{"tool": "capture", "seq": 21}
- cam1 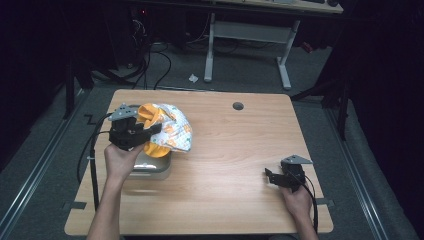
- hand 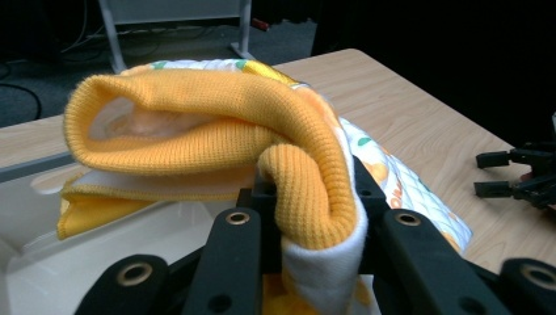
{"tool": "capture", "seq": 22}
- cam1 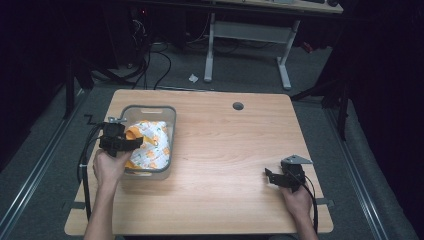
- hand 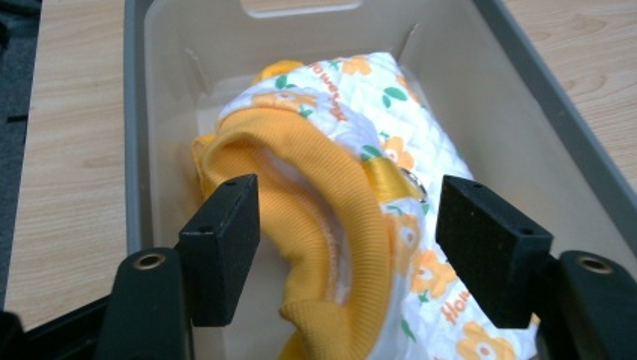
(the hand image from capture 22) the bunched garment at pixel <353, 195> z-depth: 13.2 centimeters
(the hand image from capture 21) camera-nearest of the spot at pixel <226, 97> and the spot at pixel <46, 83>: The spot at pixel <226, 97>
